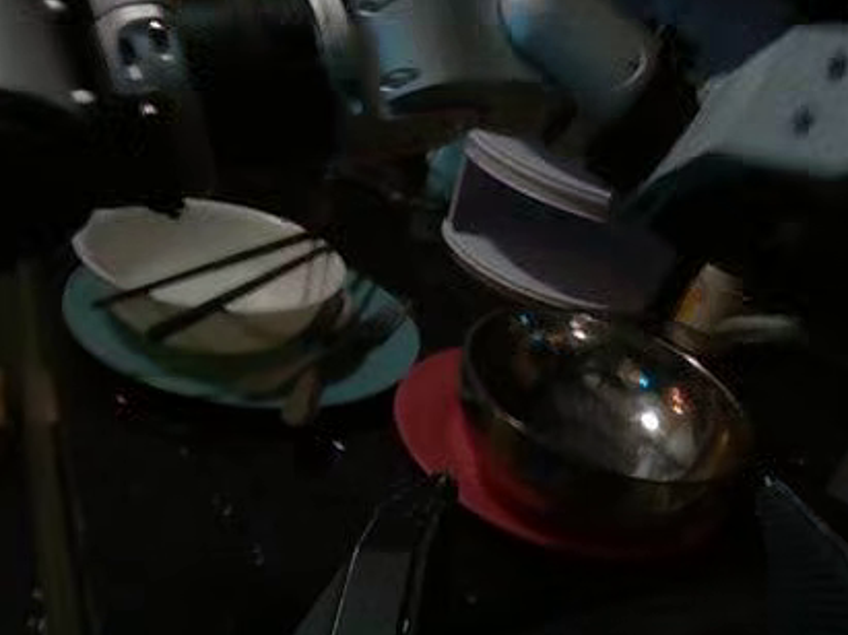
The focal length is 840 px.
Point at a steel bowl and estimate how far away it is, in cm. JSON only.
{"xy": [601, 429], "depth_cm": 50.2}
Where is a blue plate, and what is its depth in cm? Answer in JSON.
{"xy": [194, 376], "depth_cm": 48.6}
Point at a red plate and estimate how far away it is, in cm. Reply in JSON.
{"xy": [428, 409], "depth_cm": 52.5}
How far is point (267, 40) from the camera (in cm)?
24.9
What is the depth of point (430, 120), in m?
0.281
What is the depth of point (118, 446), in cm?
42.8
